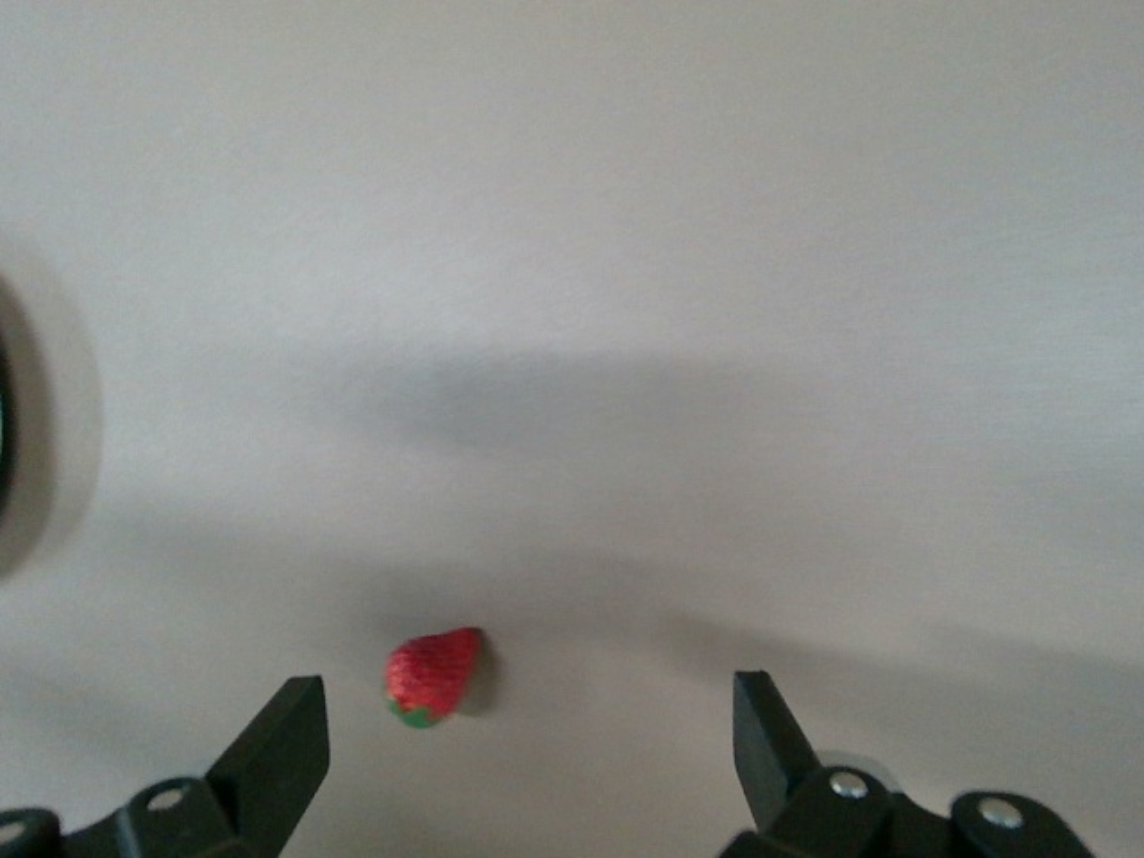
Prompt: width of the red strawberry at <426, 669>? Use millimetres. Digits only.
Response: 31

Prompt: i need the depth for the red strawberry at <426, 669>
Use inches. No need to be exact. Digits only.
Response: 10

